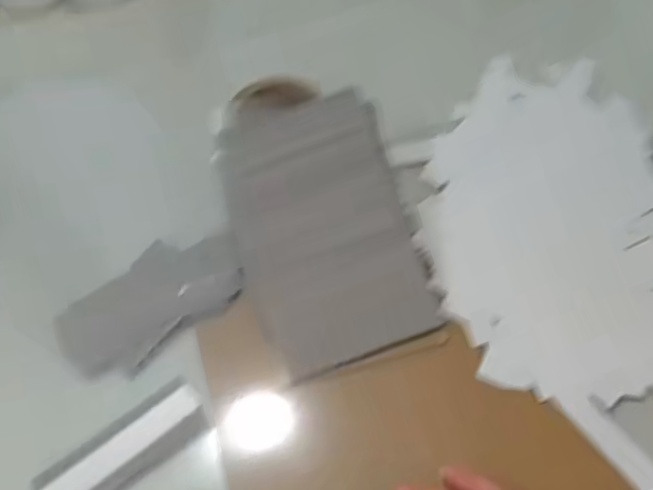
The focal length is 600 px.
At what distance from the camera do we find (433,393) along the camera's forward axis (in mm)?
452

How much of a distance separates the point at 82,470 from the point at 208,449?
89mm

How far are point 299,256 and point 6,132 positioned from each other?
0.34 m

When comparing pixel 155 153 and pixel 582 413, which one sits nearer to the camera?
pixel 582 413

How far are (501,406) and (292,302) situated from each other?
17.2 centimetres

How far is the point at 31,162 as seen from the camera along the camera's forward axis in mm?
597

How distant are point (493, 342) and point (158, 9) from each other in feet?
1.67

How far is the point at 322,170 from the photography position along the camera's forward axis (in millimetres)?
449

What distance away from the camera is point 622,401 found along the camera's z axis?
43.4 cm

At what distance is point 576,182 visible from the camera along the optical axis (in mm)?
546

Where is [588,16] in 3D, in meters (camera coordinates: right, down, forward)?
(0.339, -0.296, 0.782)

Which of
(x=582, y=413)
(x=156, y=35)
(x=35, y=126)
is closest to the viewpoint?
(x=582, y=413)

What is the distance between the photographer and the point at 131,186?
64.9cm

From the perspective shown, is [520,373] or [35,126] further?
[35,126]

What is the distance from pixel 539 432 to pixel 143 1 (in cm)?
58.9

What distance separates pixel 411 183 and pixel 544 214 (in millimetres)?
123

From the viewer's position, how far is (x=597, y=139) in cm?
55.1

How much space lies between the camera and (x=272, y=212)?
452mm

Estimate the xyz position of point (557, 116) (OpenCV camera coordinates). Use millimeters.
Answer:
(216, -120, 564)

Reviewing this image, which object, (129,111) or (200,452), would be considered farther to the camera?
(129,111)

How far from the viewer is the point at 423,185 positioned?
1.767 feet

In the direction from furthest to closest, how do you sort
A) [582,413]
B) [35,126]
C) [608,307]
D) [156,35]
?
[156,35], [35,126], [608,307], [582,413]

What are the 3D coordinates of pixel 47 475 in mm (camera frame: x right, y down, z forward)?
(-198, 164, 428)
